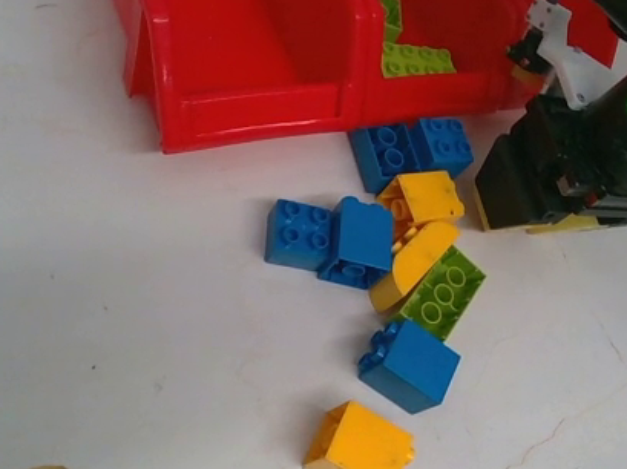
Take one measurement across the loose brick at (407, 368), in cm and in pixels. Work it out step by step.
Actual size ~ 4.1 cm
Edge pixels: (388, 397), (430, 335)
Size in pixels = sqrt((430 - 388)**2 + (397 - 335)**2) = 75 px
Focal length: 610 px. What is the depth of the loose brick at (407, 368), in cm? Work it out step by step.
Distance from the camera = focal length * actual size / size in pixels = 610 * 4.1 / 75 = 33.3 cm
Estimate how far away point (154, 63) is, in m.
0.278
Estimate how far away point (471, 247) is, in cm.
40.6
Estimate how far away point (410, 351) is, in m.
0.317
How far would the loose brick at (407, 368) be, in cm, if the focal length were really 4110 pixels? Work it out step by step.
Distance from the camera = focal length * actual size / size in pixels = 4110 * 4.1 / 75 = 224.7 cm
